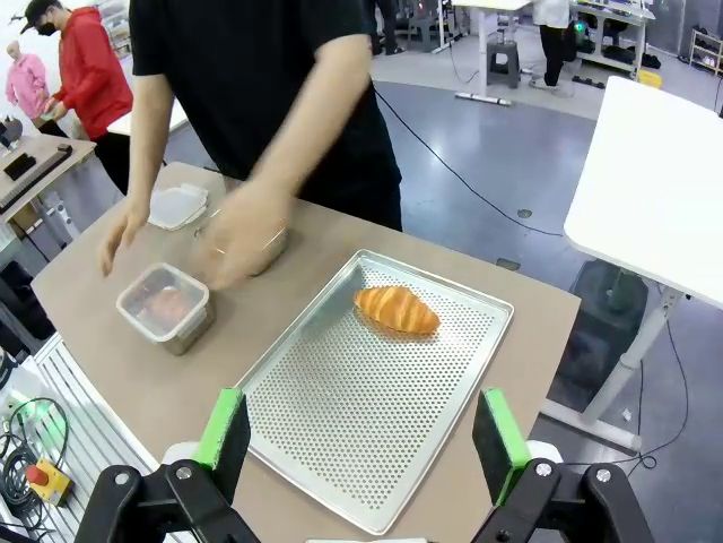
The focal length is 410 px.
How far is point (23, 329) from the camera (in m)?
1.870
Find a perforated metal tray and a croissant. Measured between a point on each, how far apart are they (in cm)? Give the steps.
Perforated metal tray: pixel (357, 402), depth ≈ 56.8 cm
Croissant: pixel (392, 306), depth ≈ 62.0 cm
Offset in the image plane ≈ 14.4 cm
Depth offset = 62.0 − 56.8 = 5.2 cm
Total distance = √(offset in the image plane² + depth offset²) = √(14.4² + 5.2²) = 15.3 cm
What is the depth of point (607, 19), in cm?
330.5
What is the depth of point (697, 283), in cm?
61.2
